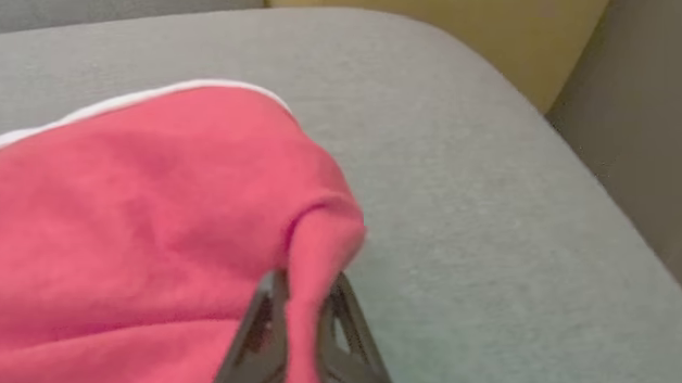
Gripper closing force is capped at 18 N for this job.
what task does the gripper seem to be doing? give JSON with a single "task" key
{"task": "gripping and handling a piece of fabric"}
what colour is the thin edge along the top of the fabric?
white
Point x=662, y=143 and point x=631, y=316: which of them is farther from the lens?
Point x=662, y=143 is further.
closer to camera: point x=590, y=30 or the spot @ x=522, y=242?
The spot @ x=522, y=242, I think.
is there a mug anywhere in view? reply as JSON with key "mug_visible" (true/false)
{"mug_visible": false}
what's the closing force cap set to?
The closing force is capped at 18 N.
